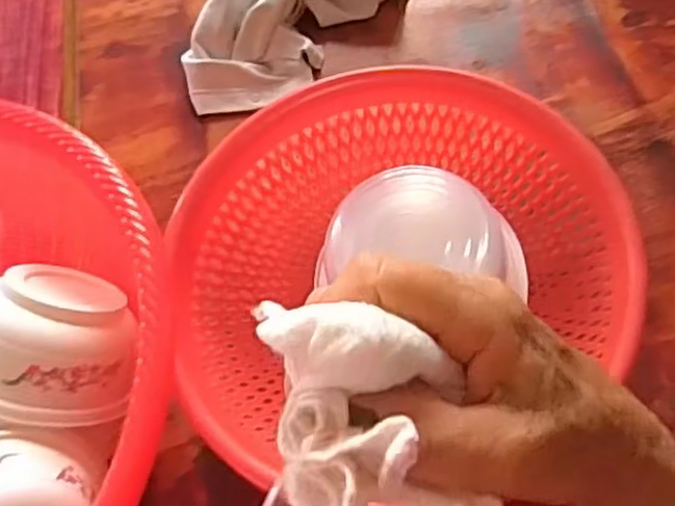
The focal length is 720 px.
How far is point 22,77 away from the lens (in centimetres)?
60.8

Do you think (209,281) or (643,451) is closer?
(643,451)

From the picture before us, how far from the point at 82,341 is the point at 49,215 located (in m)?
0.18

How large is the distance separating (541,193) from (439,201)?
11.5 centimetres

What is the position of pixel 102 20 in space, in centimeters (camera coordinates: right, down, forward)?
(-20.2, -20.5, 63.0)

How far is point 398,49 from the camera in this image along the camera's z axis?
22.99 inches

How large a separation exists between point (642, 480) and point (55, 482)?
270 millimetres

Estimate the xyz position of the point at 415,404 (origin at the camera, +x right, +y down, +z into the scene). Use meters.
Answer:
(0.024, 0.043, 0.217)

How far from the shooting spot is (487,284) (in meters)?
0.23

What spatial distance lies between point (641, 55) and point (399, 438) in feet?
1.53

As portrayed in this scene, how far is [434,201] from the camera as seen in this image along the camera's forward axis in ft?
1.21

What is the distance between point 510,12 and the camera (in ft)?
1.90

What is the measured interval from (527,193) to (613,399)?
242 mm

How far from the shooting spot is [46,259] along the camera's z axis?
0.55 m

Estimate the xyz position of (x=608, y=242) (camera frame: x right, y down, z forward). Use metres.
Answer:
(0.155, -0.006, 0.395)

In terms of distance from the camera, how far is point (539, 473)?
0.22 m

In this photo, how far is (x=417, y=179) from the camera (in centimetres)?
37.2

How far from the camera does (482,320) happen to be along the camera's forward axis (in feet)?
0.72

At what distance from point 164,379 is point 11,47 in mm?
402
